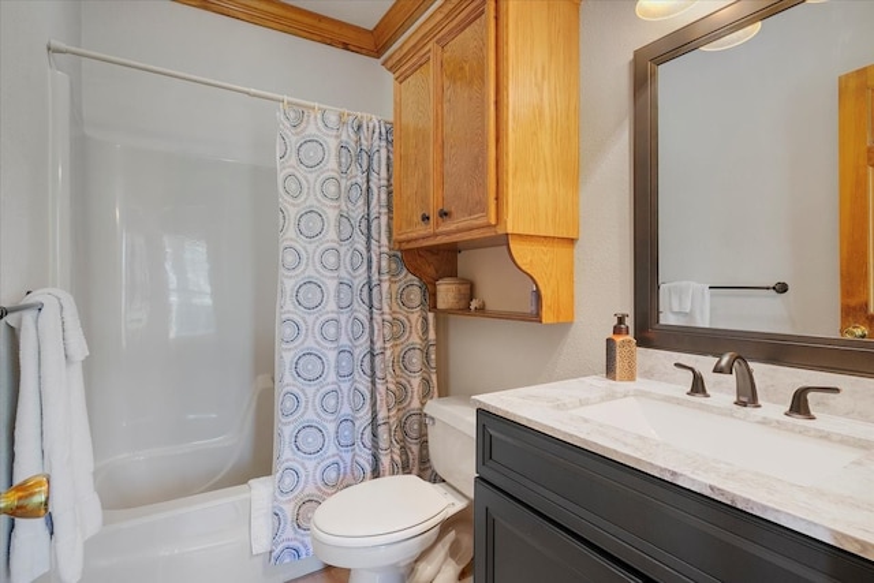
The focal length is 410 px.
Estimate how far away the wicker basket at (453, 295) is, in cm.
183.9
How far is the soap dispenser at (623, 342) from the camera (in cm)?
116.7
